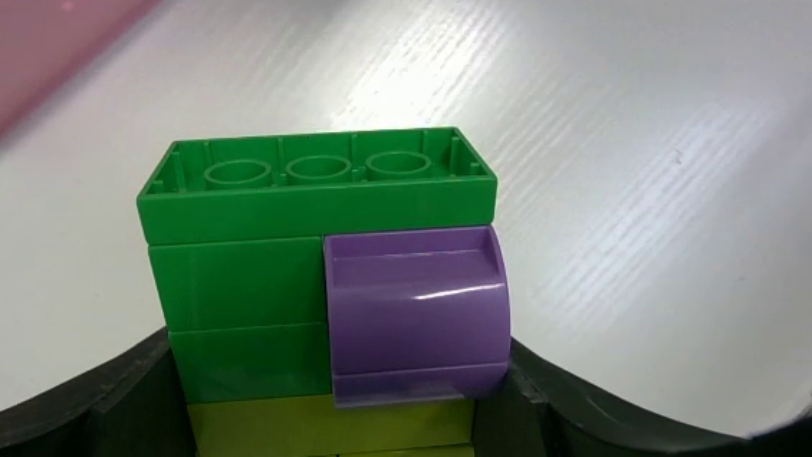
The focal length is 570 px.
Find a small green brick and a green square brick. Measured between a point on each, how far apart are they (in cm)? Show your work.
Small green brick: at (288, 427), depth: about 12.5 cm
Green square brick: at (280, 359), depth: about 11.5 cm
Difference in the image plane: about 1.7 cm
Depth difference = 12.5 - 11.5 = 1.0 cm
Distance = sqrt(difference in the image plane^2 + depth difference^2) = sqrt(1.7^2 + 1.0^2) = 2.0 cm
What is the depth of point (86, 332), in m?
0.247
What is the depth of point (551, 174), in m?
0.246
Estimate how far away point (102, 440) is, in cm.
8.4
